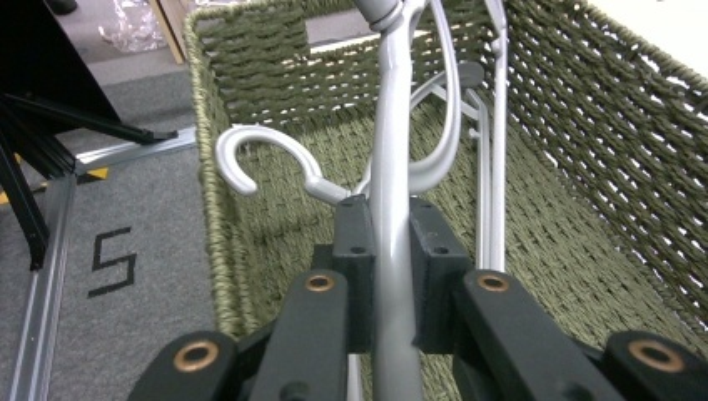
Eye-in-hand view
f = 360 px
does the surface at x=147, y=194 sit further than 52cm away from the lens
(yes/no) yes
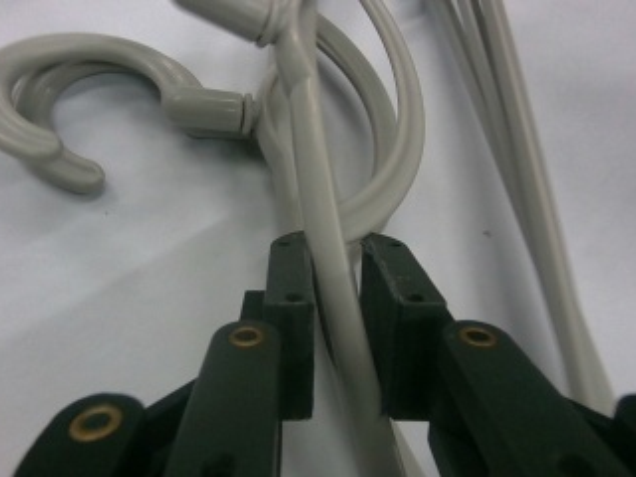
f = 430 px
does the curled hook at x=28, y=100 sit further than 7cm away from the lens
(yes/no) yes
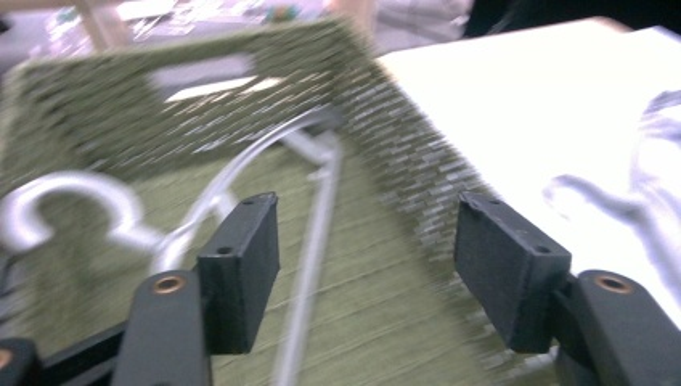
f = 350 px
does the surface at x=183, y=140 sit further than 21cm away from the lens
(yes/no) yes
